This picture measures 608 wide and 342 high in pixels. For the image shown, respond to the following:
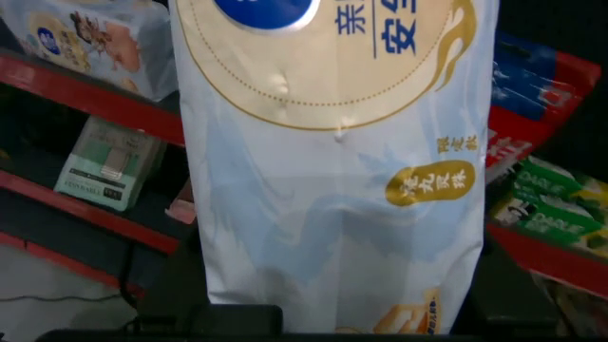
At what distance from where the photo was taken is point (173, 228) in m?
0.745

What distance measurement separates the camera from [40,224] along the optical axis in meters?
1.099

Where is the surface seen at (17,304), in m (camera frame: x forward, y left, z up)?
(1.099, 0.995, -0.469)

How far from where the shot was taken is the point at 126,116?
0.425 meters

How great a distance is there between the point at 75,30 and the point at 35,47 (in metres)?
0.091

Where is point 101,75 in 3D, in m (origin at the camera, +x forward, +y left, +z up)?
(0.404, 0.260, 0.123)

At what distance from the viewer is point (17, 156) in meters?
0.794

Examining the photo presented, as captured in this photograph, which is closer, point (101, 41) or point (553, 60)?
point (553, 60)

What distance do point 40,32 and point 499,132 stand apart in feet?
1.789

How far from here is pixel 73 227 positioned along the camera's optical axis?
110.5 centimetres

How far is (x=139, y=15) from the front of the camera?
1.160ft

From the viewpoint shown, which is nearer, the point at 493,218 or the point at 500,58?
the point at 500,58

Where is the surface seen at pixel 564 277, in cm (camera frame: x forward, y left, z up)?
(41.6, -35.2, -14.4)

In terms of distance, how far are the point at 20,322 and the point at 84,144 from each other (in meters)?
0.802

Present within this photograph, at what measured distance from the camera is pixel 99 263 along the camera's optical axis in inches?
41.81

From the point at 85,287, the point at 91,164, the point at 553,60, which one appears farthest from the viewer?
the point at 85,287

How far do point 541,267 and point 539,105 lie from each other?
0.248m

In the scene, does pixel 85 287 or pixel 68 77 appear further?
pixel 85 287

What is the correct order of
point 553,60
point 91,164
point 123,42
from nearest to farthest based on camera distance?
1. point 553,60
2. point 123,42
3. point 91,164

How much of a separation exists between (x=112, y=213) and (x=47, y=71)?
399mm

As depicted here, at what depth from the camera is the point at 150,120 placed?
418 mm

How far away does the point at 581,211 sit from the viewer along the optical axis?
38.8 cm

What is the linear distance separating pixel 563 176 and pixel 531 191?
6.3cm
